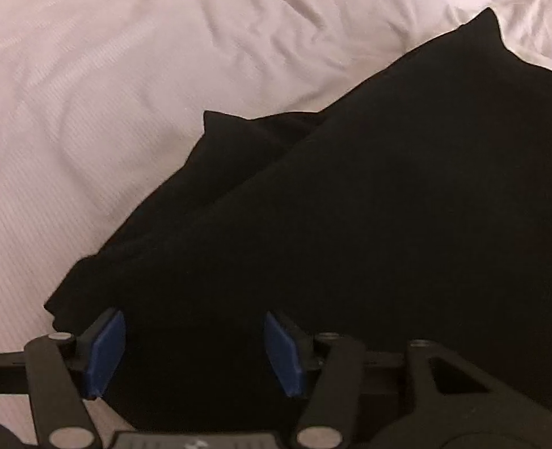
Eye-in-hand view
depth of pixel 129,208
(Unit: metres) Estimated at 0.248 m.
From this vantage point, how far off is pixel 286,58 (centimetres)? Approximately 37.2 cm.
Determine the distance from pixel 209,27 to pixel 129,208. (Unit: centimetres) Best guess: 23.4 cm.
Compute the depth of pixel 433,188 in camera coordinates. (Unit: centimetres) About 23.3 cm.
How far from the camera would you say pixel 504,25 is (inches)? Depth: 20.1 in.
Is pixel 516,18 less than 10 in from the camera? no
